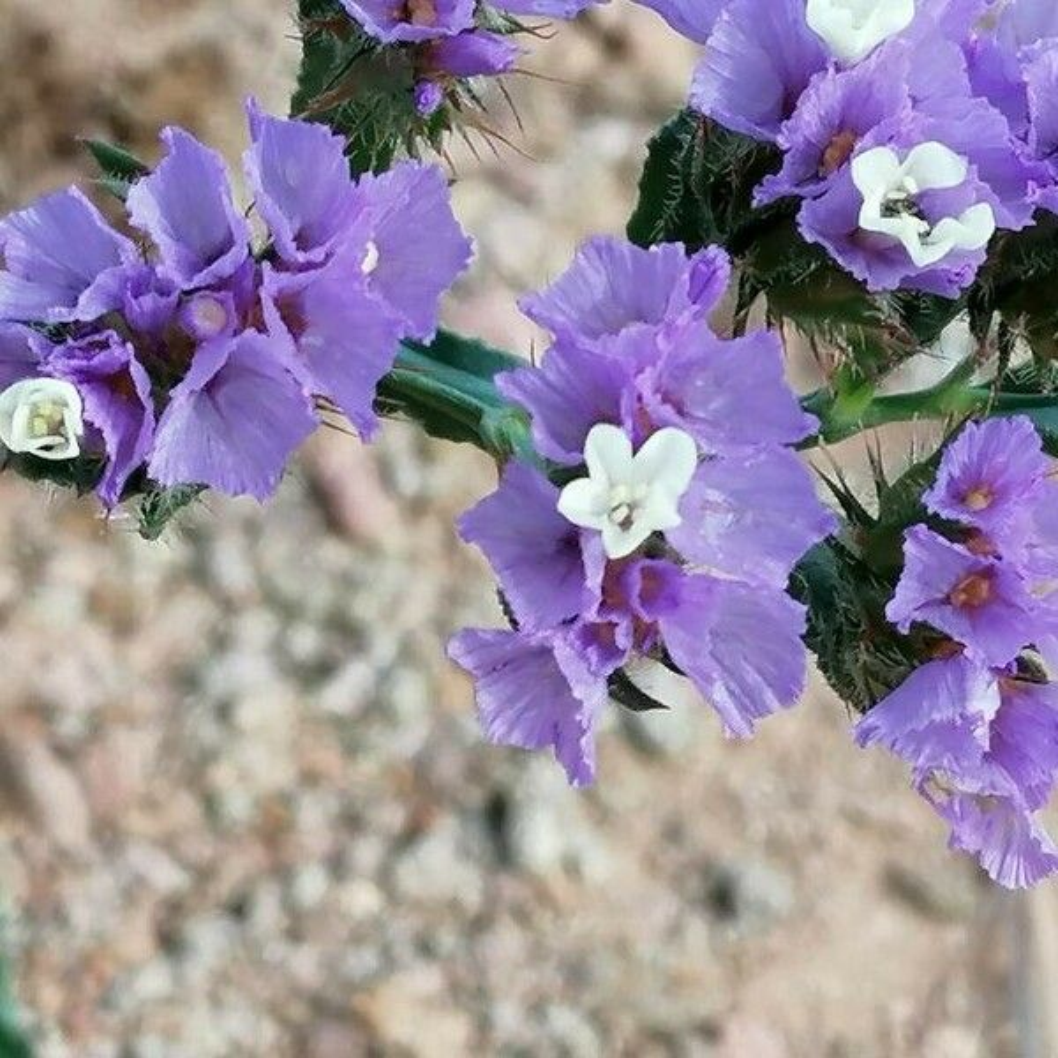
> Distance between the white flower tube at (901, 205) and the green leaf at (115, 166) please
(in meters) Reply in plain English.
Straight-line distance, the white flower tube at (901, 205) to the green leaf at (115, 166): 0.059 m.
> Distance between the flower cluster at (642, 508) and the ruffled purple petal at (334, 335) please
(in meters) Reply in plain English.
Straight-line distance, the flower cluster at (642, 508) to the ruffled purple petal at (334, 335): 0.021 m.
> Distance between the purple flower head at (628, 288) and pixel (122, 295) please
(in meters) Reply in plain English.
Straight-line distance, the purple flower head at (628, 288) to pixel (122, 295): 0.029 m.
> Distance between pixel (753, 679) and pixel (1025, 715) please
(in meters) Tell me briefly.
Straight-line distance, pixel (753, 679) to pixel (1025, 715): 0.019 m.
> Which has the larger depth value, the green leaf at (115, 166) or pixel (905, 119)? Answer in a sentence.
Of the green leaf at (115, 166) and pixel (905, 119), the one farther from the camera is the green leaf at (115, 166).
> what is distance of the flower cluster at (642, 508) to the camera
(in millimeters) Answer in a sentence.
Along the camera's viewing axis, the flower cluster at (642, 508) is 164 mm out.
